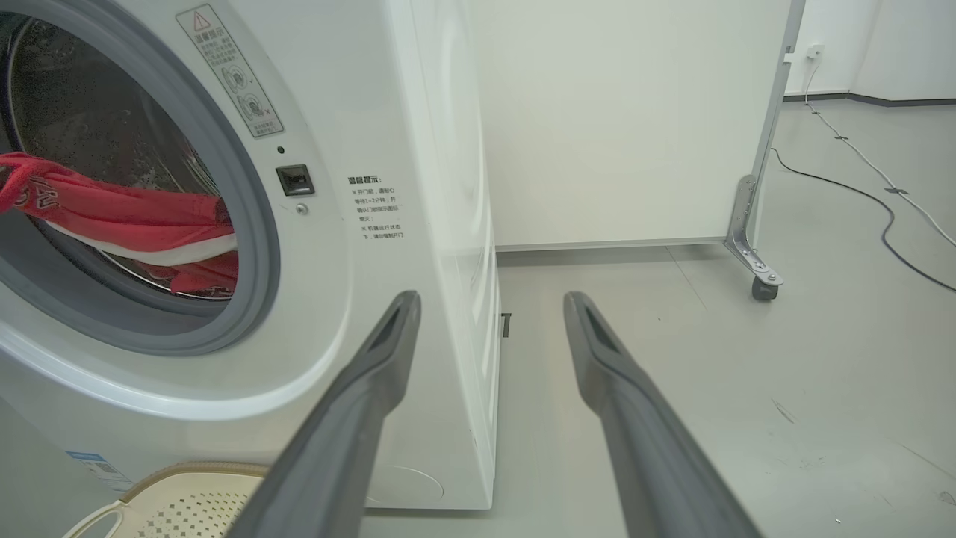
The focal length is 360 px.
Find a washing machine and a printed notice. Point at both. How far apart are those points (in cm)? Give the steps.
Washing machine: at (287, 107), depth ≈ 21.8 cm
Printed notice: at (376, 200), depth ≈ 23.1 cm
Offset in the image plane ≈ 7.4 cm
Depth offset = 23.1 - 21.8 = 1.3 cm
Straight-line distance = sqrt(offset in the image plane^2 + depth offset^2) = sqrt(7.4^2 + 1.3^2) = 7.5 cm
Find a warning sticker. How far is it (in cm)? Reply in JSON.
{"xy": [200, 23], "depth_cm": 19.8}
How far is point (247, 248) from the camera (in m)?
0.273
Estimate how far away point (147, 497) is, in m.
0.401
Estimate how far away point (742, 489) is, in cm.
45.1
